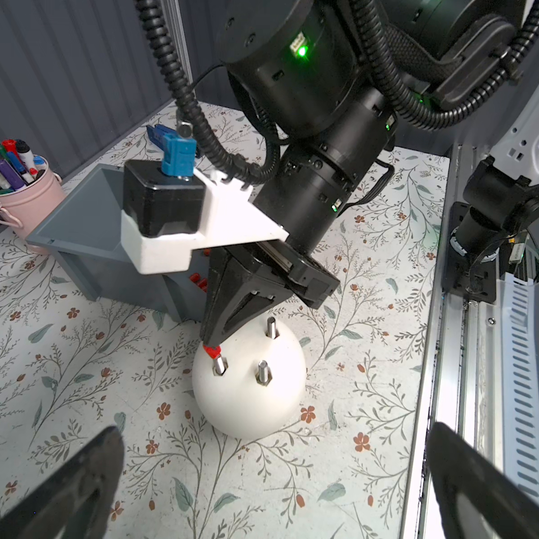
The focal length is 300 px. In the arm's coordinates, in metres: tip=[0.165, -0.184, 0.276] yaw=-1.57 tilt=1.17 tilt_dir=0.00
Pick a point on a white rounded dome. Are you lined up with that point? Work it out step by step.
White rounded dome: at (249, 396)
Where the gripper would land if lowered vertically: (274, 508)
Error right in the image ≈ -0.020 m
Error up in the image ≈ 0.068 m
Image right, in the arm's axes = (cos(yaw), sin(yaw)) = (cos(-1.57), sin(-1.57)) = (0.001, -1.000)
Image up, in the arm's axes = (-sin(yaw), cos(yaw)) = (1.000, 0.001)
Move = error right * image right + error up * image up = -0.020 * (0.001, -1.000) + 0.068 * (1.000, 0.001) = (0.068, 0.020) m
Goal = tip + move = (0.165, -0.184) + (0.068, 0.020) = (0.233, -0.164) m
Distance to move = sqrt(0.068^2 + 0.020^2) = 0.071 m
Lined up (within 0.02 m)? 0.071 >= 0.02, so no
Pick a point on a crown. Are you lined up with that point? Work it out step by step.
Crown: at (271, 326)
Where the gripper would land if lowered vertically: (274, 508)
Error right in the image ≈ 0.000 m
Error up in the image ≈ 0.121 m
Image right, in the arm's axes = (cos(yaw), sin(yaw)) = (cos(-1.57), sin(-1.57)) = (0.001, -1.000)
Image up, in the arm's axes = (-sin(yaw), cos(yaw)) = (1.000, 0.001)
Move = error right * image right + error up * image up = 0.000 * (0.001, -1.000) + 0.121 * (1.000, 0.001) = (0.121, 0.000) m
Goal = tip + move = (0.165, -0.184) + (0.121, 0.000) = (0.286, -0.184) m
Distance to move = sqrt(0.121^2 + 0.000^2) = 0.121 m
Lined up (within 0.02 m)? 0.121 >= 0.02, so no
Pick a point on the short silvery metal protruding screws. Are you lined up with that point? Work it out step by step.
Short silvery metal protruding screws: at (219, 364)
Where the gripper would land if lowered vertically: (274, 508)
Error right in the image ≈ -0.047 m
Error up in the image ≈ 0.088 m
Image right, in the arm's axes = (cos(yaw), sin(yaw)) = (cos(-1.57), sin(-1.57)) = (0.001, -1.000)
Image up, in the arm's axes = (-sin(yaw), cos(yaw)) = (1.000, 0.001)
Move = error right * image right + error up * image up = -0.047 * (0.001, -1.000) + 0.088 * (1.000, 0.001) = (0.088, 0.047) m
Goal = tip + move = (0.165, -0.184) + (0.088, 0.047) = (0.253, -0.137) m
Distance to move = sqrt(0.088^2 + 0.047^2) = 0.100 m
Lined up (within 0.02 m)? 0.100 >= 0.02, so no
